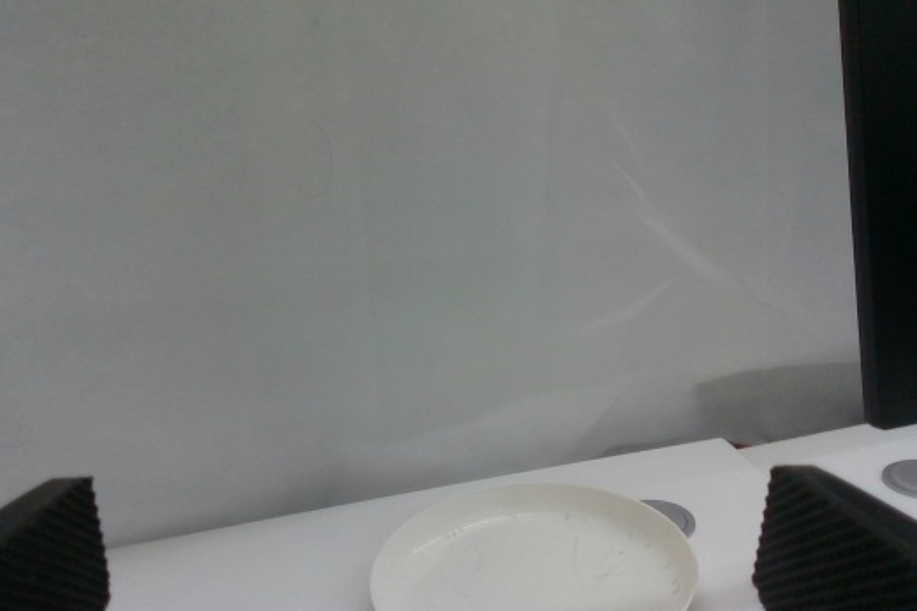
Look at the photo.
how much left or right till im lined up with the scratched white bowl seen at (528, 557)
Use centimetres. A rough figure will do. Don't use digits.
seven centimetres to the right

How far away along the pointing direction is the scratched white bowl seen at (528, 557) from the gripper fingertips (centimetres)? A rough figure will do. Don't use digits.
thirty-two centimetres

